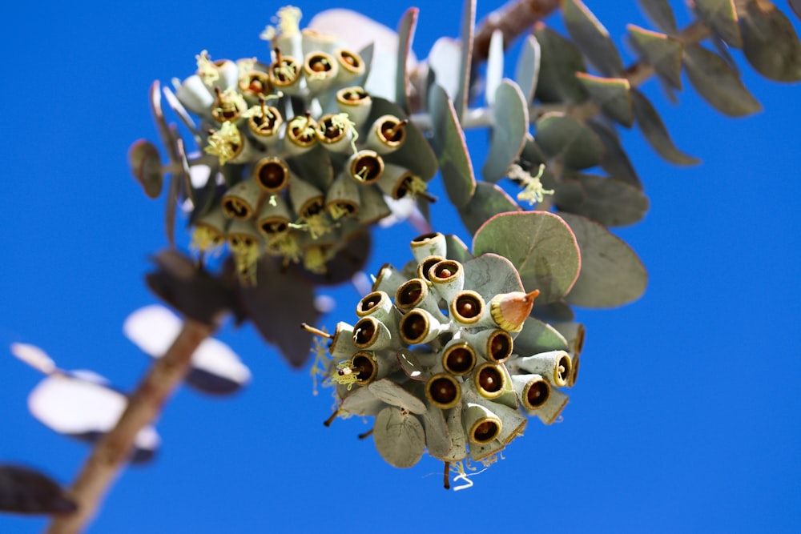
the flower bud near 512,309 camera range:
291 mm
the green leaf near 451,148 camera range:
346 mm
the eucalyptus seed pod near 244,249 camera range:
370 mm
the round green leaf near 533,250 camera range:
308 mm
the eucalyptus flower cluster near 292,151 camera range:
345 mm
